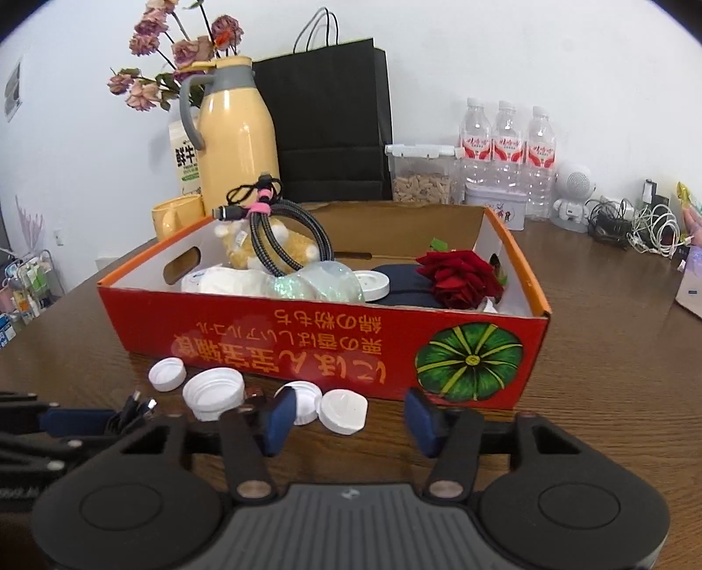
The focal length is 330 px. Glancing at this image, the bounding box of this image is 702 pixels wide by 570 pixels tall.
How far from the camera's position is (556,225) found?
52.5 cm

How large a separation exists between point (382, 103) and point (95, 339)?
555 mm

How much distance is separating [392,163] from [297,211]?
0.291 metres

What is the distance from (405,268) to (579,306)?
192 millimetres

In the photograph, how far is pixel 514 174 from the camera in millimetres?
502

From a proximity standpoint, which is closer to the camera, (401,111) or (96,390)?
(96,390)

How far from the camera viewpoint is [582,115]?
16.87 inches

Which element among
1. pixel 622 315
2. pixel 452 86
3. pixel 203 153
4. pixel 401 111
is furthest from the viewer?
pixel 401 111

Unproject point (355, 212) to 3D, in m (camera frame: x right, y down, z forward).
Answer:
(0.004, -0.121, 0.367)

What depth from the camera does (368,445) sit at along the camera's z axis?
173 millimetres

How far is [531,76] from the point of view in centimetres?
42.5

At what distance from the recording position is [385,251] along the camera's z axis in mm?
386

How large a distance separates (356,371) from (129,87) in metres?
0.819

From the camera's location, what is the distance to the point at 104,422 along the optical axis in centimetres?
15.8

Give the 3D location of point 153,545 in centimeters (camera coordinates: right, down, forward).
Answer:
(-3.2, 3.7, 3.6)

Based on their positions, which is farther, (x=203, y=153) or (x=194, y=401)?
(x=203, y=153)

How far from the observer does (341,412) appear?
0.590ft

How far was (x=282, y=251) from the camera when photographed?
0.249 metres

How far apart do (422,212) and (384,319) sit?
22.8 cm

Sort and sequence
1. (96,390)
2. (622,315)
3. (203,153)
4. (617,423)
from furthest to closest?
1. (203,153)
2. (622,315)
3. (96,390)
4. (617,423)

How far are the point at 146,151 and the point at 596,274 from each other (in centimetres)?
111.0

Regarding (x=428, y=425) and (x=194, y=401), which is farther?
(x=194, y=401)

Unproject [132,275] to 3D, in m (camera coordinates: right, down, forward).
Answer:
(-0.204, -0.038, 0.253)
